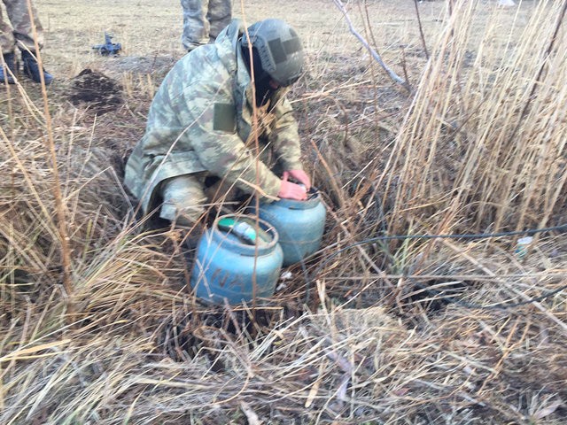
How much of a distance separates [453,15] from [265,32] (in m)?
0.93

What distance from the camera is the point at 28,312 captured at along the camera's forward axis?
6.07 feet

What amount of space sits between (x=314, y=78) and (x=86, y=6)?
565 cm

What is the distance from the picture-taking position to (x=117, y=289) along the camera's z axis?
6.68 feet

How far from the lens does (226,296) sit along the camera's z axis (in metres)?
2.15

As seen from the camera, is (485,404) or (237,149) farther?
(237,149)

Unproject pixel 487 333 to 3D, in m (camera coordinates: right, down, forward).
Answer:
(0.86, 0.51, 2.03)

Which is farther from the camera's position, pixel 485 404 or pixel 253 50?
pixel 253 50

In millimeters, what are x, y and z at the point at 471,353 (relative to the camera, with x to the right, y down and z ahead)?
(755, 567, 1946)

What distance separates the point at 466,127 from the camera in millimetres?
2883

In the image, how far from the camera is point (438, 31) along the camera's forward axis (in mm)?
2697

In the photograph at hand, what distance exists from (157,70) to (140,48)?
4.07 ft

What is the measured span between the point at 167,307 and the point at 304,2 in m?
9.58

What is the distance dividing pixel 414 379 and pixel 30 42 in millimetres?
3562

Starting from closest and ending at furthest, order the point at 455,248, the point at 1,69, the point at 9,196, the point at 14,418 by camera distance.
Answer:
the point at 14,418 < the point at 9,196 < the point at 455,248 < the point at 1,69

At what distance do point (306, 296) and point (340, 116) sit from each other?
1.74m

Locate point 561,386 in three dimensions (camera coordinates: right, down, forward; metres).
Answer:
(1.04, 0.65, 1.81)

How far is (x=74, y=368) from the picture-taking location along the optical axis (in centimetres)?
171

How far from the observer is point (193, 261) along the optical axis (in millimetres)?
2318

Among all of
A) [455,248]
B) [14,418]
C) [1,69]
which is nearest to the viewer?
[14,418]

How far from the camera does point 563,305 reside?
213cm

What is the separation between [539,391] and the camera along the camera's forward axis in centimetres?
180

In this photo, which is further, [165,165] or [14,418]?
[165,165]
